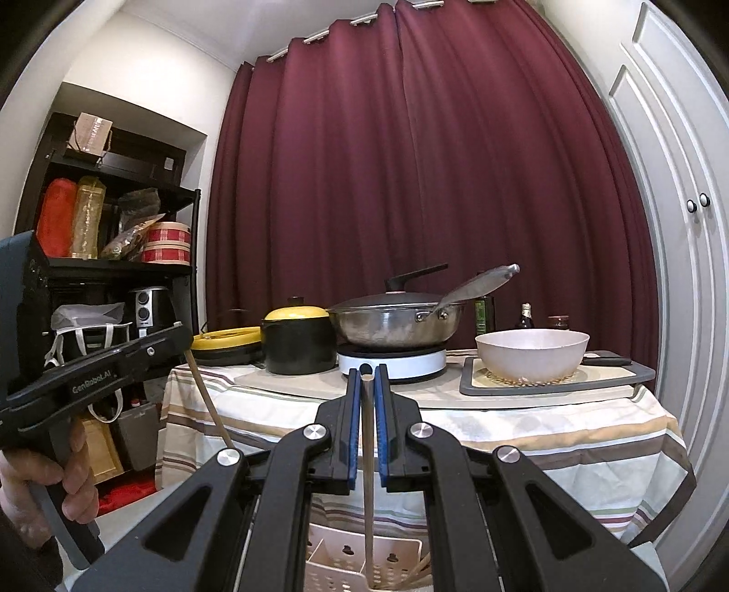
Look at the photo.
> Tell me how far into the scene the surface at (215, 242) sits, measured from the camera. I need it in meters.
1.119 m.
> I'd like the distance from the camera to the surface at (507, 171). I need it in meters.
0.773 m.
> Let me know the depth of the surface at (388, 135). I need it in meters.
0.915 m.
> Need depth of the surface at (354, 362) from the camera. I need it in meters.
0.560 m.
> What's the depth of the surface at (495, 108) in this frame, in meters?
0.741 m.
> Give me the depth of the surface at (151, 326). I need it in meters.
0.791 m.
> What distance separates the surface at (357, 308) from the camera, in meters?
0.529 m.
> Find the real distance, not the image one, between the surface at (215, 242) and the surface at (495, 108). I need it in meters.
1.298 m.
